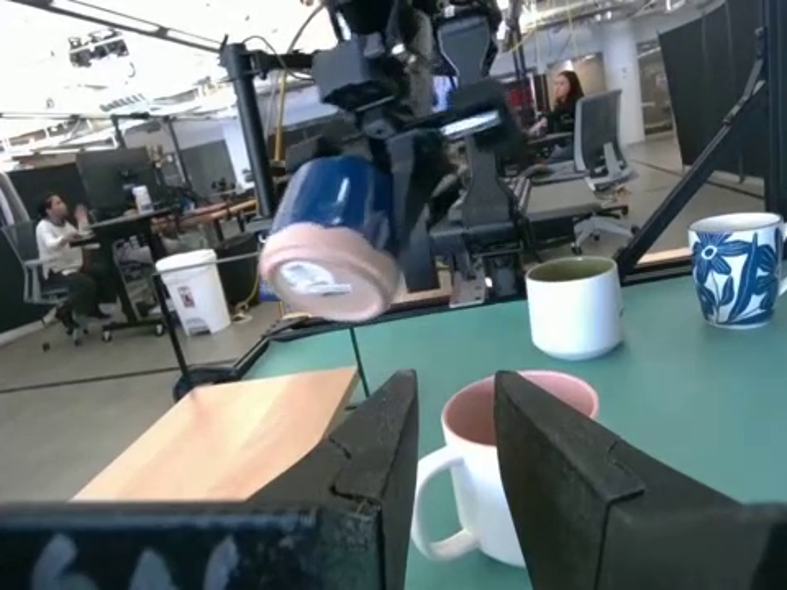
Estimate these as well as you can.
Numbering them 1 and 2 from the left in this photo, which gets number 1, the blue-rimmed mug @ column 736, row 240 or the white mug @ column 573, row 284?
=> the white mug
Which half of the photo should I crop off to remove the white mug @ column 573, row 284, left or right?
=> right
